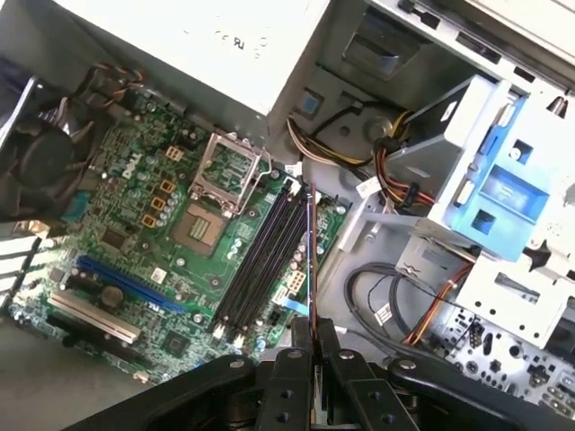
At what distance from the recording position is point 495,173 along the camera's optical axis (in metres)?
0.196

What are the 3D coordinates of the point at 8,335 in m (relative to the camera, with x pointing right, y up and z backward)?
(-0.252, -0.104, -0.317)

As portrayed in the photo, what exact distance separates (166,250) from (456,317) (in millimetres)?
297

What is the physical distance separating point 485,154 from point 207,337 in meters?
0.282

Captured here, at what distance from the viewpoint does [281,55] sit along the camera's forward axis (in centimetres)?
19.4

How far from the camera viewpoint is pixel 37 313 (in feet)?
1.098

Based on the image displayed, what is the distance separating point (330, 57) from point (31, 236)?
315 mm

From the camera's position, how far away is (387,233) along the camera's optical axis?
0.359 meters

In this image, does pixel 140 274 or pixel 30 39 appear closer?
pixel 30 39

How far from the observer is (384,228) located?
1.175 feet

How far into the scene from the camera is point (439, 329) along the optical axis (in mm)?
368

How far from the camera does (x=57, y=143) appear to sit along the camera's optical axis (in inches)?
9.25

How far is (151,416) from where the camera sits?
0.080 meters

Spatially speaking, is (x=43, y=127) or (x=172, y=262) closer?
(x=43, y=127)

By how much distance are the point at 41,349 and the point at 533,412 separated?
0.376 m

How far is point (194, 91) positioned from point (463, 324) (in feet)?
1.051

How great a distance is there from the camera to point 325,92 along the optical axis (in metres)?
0.347

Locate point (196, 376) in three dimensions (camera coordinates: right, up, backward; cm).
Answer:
(-2.6, -4.4, -9.8)

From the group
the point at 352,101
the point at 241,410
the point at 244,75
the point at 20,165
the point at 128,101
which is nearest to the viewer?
the point at 241,410

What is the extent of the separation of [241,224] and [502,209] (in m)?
0.219

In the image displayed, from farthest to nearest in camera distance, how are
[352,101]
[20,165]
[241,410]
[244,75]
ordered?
[352,101] > [20,165] > [244,75] > [241,410]

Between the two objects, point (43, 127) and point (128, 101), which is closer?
point (43, 127)

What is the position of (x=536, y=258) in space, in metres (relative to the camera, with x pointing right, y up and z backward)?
(0.143, -0.022, -0.202)
